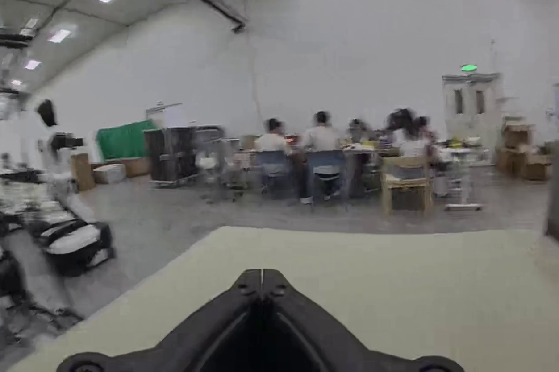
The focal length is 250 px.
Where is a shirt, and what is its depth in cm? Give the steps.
Position in the image: (320, 137)
Endpoints: (301, 138), (339, 137)
Size in pixels = √((339 - 301)² + (138 - 137)²) = 38 px
Physical size ≈ 48.1 cm
Depth = focal length · physical size / size in pixels = 250 · 48.1 / 38 = 316.4 cm
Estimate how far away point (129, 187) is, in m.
5.733
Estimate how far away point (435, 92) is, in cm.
479.0
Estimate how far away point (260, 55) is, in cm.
614.0
